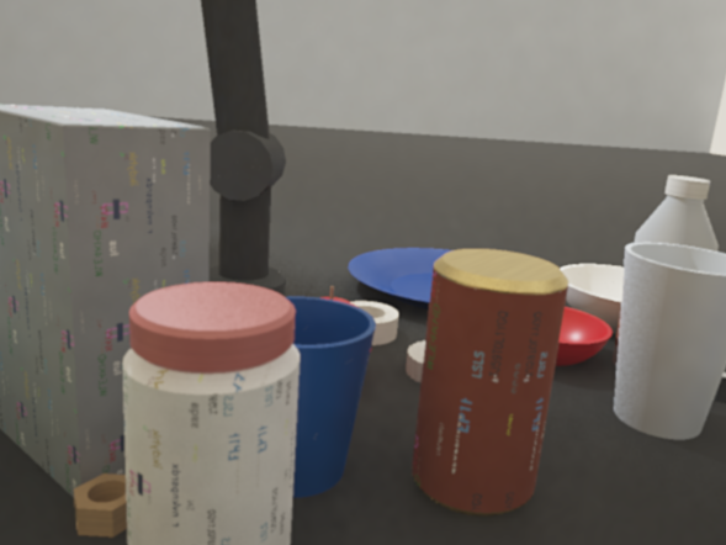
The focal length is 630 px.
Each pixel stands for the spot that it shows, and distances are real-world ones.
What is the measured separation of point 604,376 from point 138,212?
362 mm

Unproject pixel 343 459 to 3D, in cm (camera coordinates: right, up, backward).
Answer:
(-1.0, -9.6, -32.7)

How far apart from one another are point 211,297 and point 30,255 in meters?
0.114

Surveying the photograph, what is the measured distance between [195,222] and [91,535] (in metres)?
0.145

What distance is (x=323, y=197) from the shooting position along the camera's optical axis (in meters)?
1.182

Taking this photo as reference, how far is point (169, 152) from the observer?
29.3 centimetres

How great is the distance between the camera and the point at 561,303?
287 millimetres

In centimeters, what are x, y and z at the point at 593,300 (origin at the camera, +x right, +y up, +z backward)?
(20.6, -2.5, -54.8)

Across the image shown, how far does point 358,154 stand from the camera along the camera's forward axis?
6.690 ft

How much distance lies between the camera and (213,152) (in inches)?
19.77

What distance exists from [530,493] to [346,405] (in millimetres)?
105

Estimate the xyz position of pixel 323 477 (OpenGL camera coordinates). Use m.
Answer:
(-0.019, -0.102, -0.318)

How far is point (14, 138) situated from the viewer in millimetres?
291

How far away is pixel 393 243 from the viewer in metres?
0.867

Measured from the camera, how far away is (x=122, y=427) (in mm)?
310

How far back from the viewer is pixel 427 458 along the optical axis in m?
0.314
